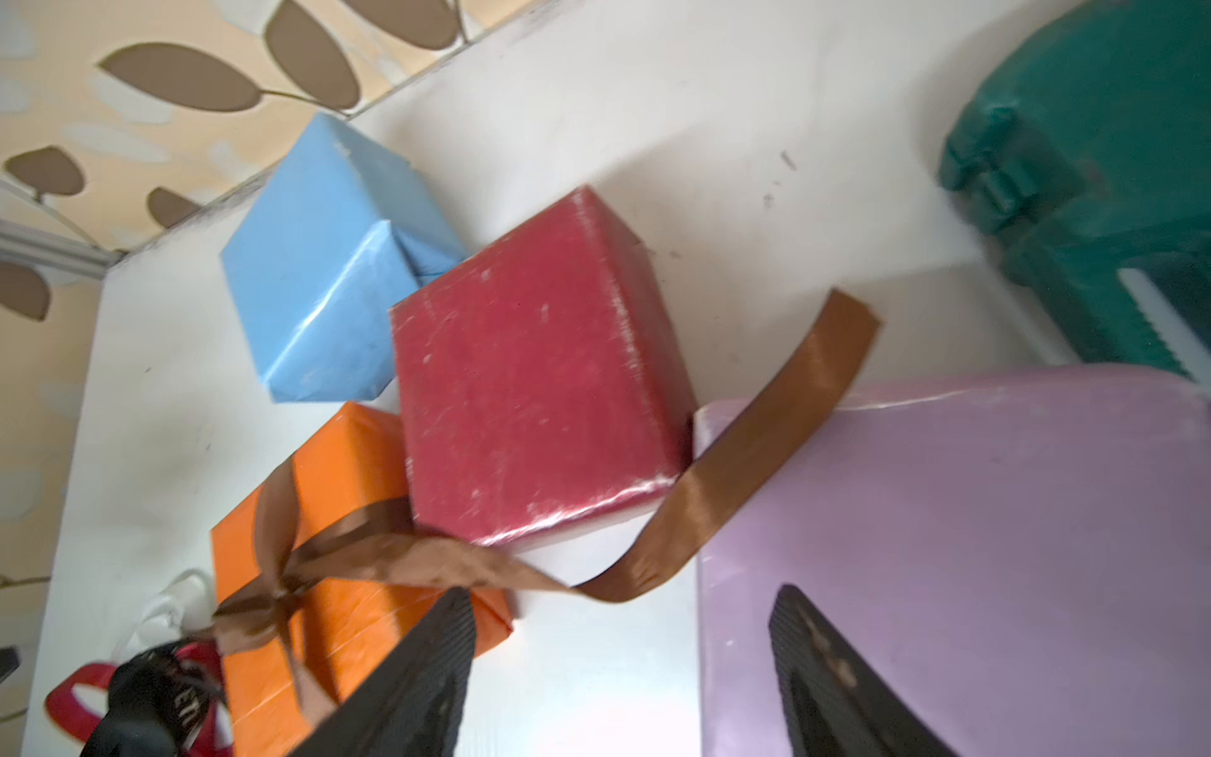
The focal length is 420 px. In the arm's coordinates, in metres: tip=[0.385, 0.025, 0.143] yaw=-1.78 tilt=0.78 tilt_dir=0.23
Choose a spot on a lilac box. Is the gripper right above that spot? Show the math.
Lilac box: pixel (950, 525)
Spot straight below the gripper: (678, 566)
Offset right in the image: about 0.078 m
Offset up in the image: about 0.016 m
Image right, in the arm's axes = (cos(yaw), sin(yaw)) = (cos(-1.78), sin(-1.78)) = (-0.208, -0.978)
Image up, in the arm's axes = (-sin(yaw), cos(yaw)) = (0.978, -0.208)
Move = offset right * image right + offset up * image up = 0.078 * (-0.208, -0.978) + 0.016 * (0.978, -0.208) = (-0.001, -0.080) m
New position = tip + move = (0.385, 0.025) + (-0.001, -0.080) = (0.384, -0.055) m
Length of the move = sqrt((-0.001)^2 + (-0.080)^2) = 0.080 m
Lined up (within 0.02 m)? 0.080 >= 0.02, so no
